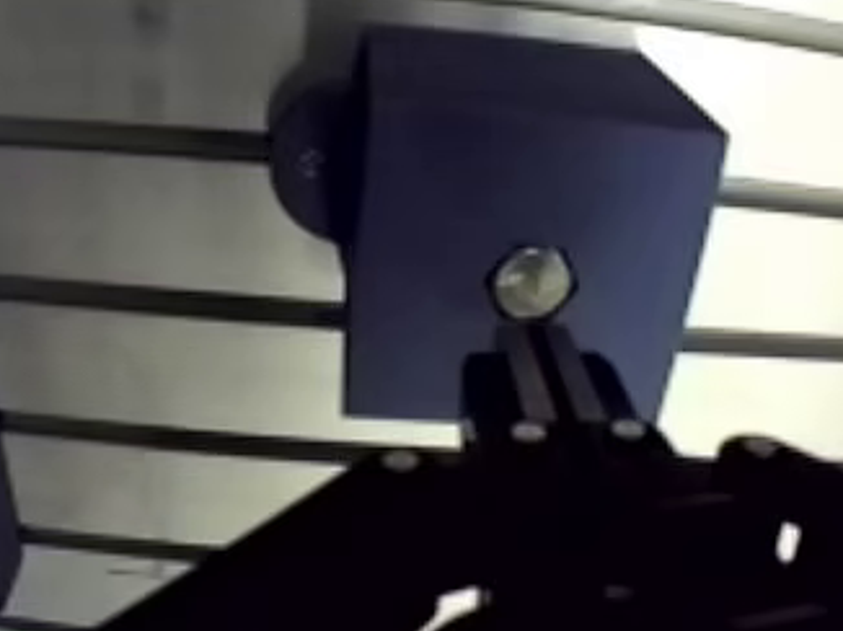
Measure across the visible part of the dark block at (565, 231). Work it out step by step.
True size ~ 7.5 cm
Opposite edges: (357, 220), (705, 240)
Apparent size = sqrt((705 - 357)**2 + (240 - 220)**2) = 349 px
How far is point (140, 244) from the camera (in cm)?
28.0
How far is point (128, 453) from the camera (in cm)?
31.4
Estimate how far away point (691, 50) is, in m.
0.254
